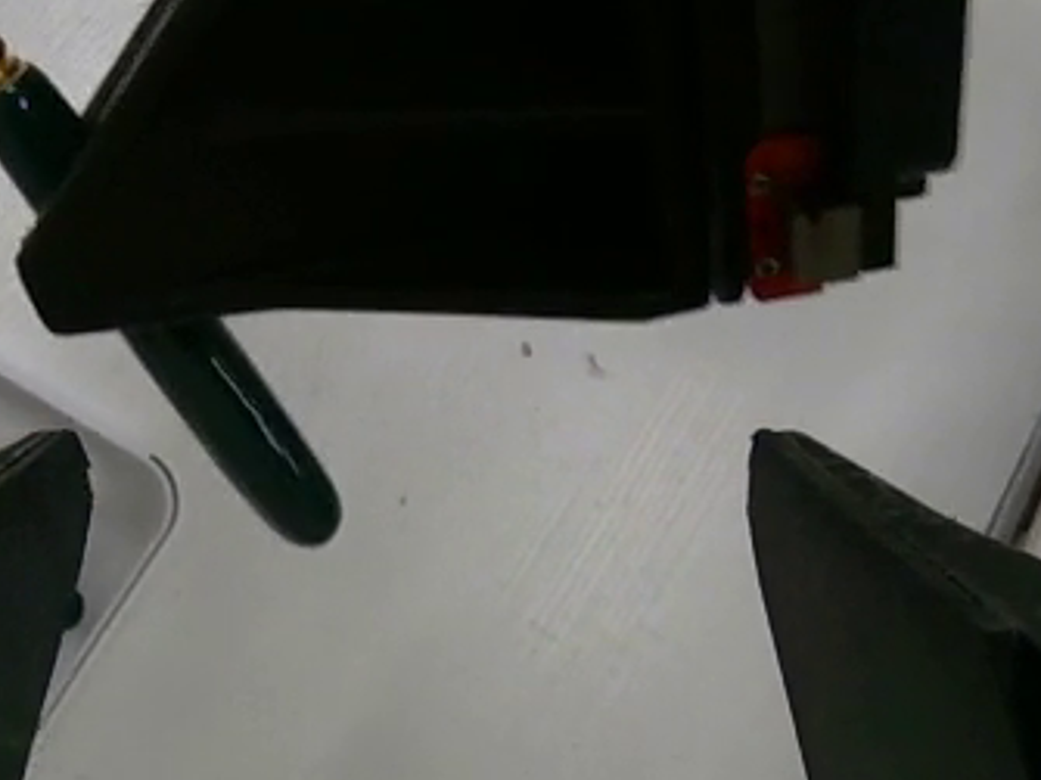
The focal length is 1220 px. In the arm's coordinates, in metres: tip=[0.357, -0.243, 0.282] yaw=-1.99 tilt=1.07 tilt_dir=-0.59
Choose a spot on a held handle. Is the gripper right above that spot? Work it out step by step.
Held handle: pixel (203, 405)
Spot straight below the gripper: (203, 492)
Offset right in the picture ~ -0.023 m
Offset up in the picture ~ 0.008 m
Picture right, in the arm's axes = (cos(yaw), sin(yaw)) = (cos(-1.99), sin(-1.99)) = (-0.407, -0.913)
Picture up, in the arm's axes = (-sin(yaw), cos(yaw)) = (0.913, -0.407)
Move = offset right * picture right + offset up * picture up = -0.023 * (-0.407, -0.913) + 0.008 * (0.913, -0.407) = (0.017, 0.018) m
Target = tip + move = (0.357, -0.243) + (0.017, 0.018) = (0.374, -0.225) m
Length of the move = sqrt(0.017**2 + 0.018**2) = 0.025 m
Lined up (within 0.02 m)? 0.025 >= 0.02, so no
